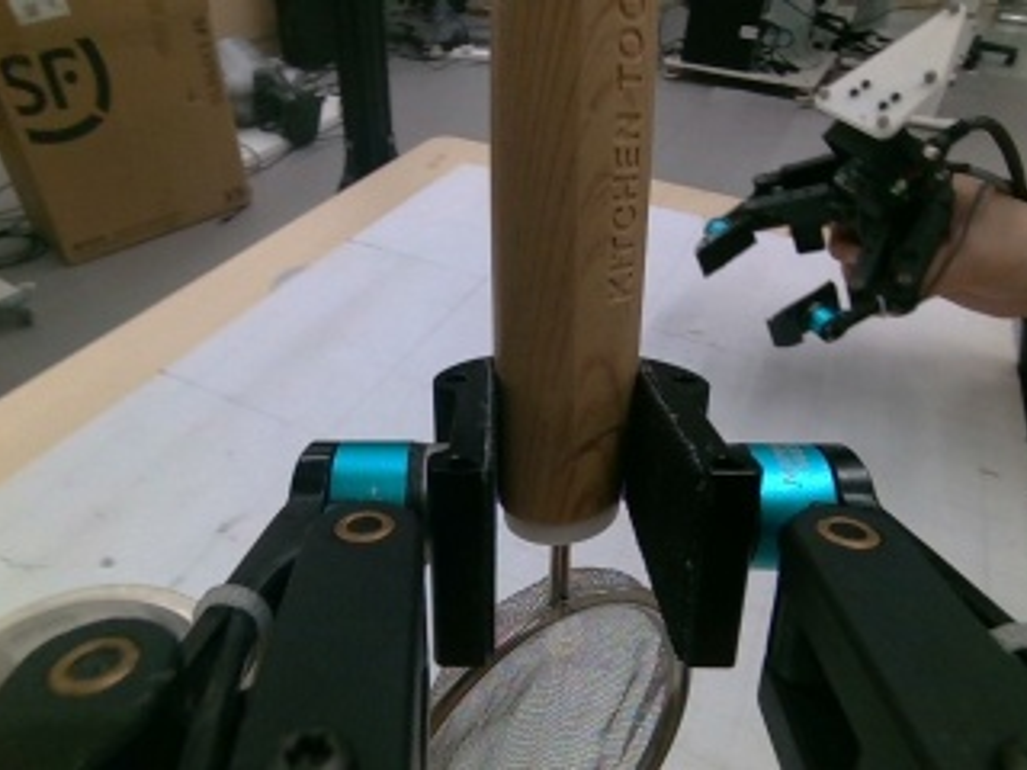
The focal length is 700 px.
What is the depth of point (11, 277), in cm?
165.4
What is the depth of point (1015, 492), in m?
0.390
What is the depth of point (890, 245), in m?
0.375
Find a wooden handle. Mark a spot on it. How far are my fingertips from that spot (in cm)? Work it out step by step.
Where the fingertips would meet: pixel (557, 431), depth ≈ 11.4 cm
Wooden handle: pixel (576, 46), depth ≈ 8.2 cm
Forward = object depth − fingertip depth = 8.2 − 11.4 = -3.2 cm
Right of the fingertips ≈ 0.0 cm
Down from the fingertips ≈ -4.7 cm
Distance = √(forward² + right² + down²) = √((-3.2)² + 0.0² + (-4.7)²) = 5.7 cm
